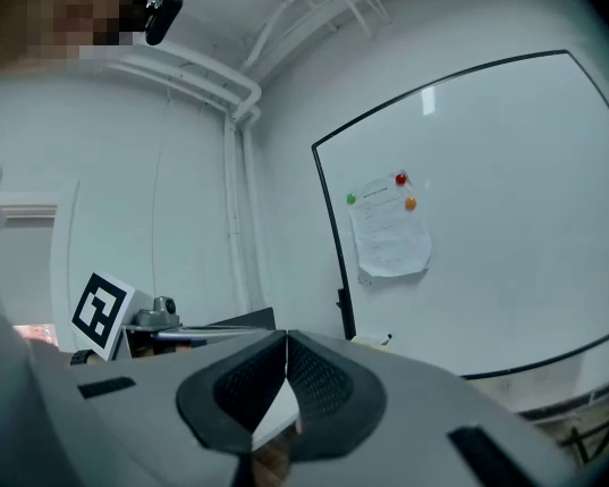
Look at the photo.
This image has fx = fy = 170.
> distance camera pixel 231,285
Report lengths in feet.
3.6 feet or so.
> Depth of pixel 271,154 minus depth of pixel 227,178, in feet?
Around 1.2 feet deeper.
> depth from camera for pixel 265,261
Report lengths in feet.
Looks like 4.3 feet.
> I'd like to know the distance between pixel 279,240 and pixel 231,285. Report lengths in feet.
They're about 1.9 feet apart.
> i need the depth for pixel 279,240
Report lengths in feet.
About 4.9 feet.
